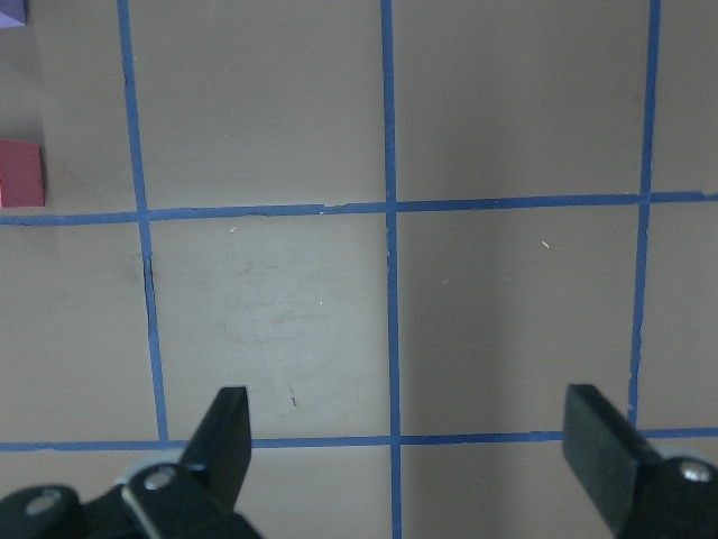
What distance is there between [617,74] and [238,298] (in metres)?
0.413

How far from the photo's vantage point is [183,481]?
0.098 meters

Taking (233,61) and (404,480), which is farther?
(404,480)

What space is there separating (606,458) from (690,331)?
475 mm

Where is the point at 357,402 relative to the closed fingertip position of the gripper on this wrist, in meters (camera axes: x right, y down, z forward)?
(-0.022, 0.098, 0.374)

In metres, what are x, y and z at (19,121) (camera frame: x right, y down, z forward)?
(-0.330, -0.138, 0.495)

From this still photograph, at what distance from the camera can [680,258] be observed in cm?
50.3

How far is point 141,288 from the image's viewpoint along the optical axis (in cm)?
51.9

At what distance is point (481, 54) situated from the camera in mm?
477

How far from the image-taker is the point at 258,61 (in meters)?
0.482

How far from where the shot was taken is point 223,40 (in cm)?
48.0

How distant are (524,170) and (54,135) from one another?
1.463 feet

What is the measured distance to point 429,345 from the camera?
521 millimetres

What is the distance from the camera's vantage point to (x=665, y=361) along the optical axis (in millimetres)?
519

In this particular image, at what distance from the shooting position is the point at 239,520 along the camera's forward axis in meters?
0.081

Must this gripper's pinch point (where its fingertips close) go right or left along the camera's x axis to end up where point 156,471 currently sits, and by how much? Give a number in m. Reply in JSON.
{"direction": "left", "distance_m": 0.052}

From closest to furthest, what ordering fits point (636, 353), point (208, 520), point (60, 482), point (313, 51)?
point (208, 520), point (313, 51), point (636, 353), point (60, 482)

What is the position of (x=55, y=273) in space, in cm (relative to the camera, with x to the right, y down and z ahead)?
(-30.9, 0.6, 51.8)

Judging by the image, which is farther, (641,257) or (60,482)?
(60,482)

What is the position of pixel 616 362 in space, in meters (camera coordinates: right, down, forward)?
(0.246, 0.094, 0.520)

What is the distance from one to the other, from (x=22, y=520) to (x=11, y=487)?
1.969 feet

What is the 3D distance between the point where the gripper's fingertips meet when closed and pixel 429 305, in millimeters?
359

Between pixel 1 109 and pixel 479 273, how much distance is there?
481 millimetres

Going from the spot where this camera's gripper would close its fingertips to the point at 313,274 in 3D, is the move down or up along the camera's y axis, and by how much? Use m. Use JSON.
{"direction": "up", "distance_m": 0.032}

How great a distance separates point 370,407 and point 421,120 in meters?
0.285

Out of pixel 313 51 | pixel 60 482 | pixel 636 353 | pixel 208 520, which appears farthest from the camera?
pixel 60 482

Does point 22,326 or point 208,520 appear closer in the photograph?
point 208,520
